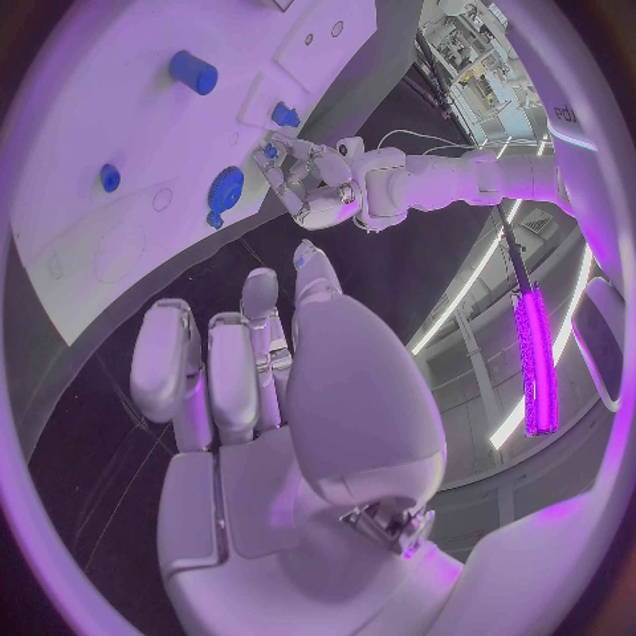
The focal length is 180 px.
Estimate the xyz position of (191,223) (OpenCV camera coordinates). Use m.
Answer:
(-0.166, -0.104, 0.200)

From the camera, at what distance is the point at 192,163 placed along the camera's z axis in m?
0.136

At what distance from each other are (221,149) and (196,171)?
0.037m

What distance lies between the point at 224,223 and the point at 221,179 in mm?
105

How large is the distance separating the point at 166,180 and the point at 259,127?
133 mm

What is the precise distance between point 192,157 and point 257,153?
11.0cm

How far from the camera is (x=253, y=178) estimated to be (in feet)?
0.862

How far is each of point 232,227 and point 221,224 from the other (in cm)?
10.1

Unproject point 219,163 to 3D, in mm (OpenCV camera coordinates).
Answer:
(-114, -153, 172)

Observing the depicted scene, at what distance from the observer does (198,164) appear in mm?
144

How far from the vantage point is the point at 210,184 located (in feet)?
0.603

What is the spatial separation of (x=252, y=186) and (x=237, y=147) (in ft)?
0.334

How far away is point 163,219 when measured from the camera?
0.149 metres

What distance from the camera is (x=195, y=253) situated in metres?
0.262

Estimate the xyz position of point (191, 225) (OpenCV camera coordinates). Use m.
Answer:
(-0.169, -0.103, 0.204)

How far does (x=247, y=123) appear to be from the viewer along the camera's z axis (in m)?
0.157

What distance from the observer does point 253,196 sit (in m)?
0.311

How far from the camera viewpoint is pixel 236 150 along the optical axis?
0.589 ft
